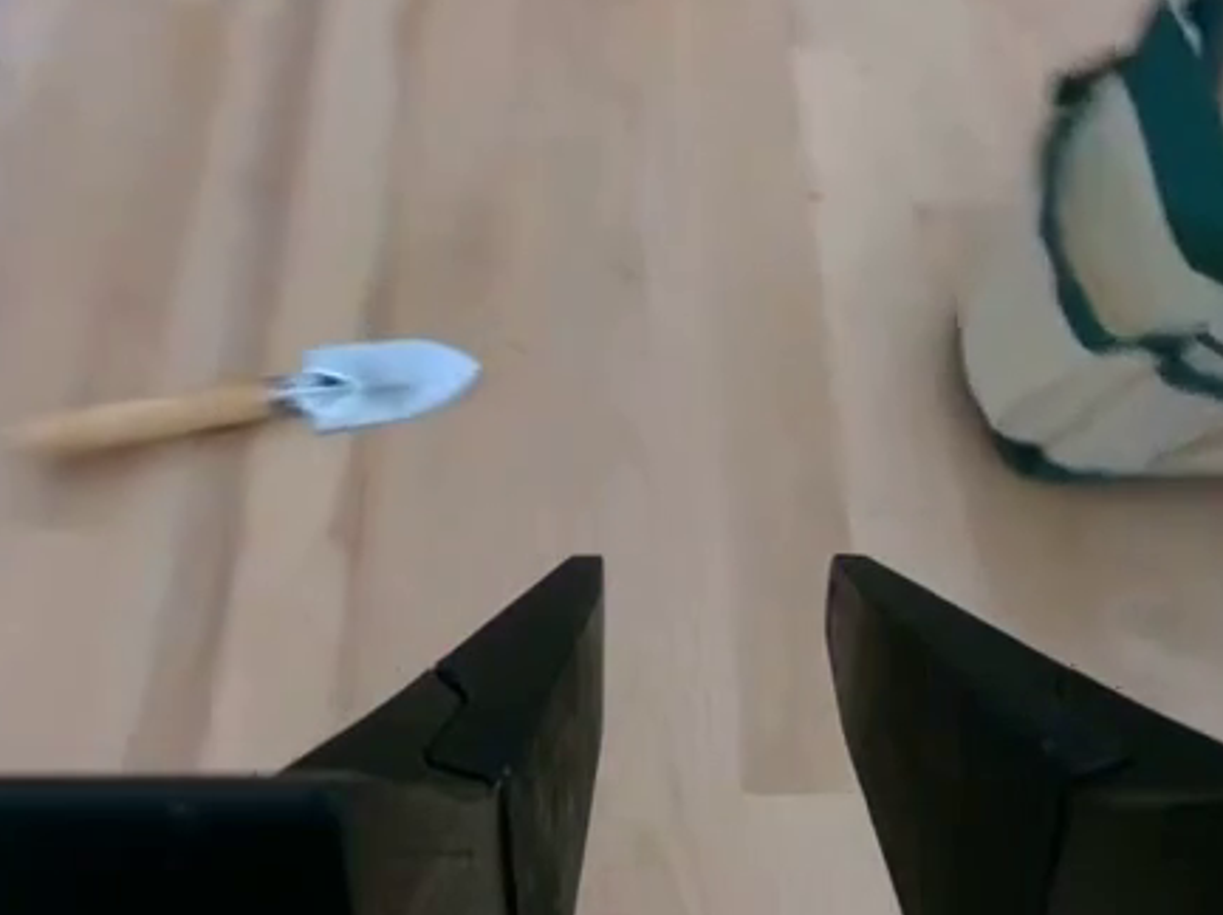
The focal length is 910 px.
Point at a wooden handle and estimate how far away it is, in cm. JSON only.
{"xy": [88, 430], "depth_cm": 34.6}
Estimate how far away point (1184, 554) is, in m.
0.35
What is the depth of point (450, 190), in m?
0.42
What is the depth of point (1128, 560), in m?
0.35
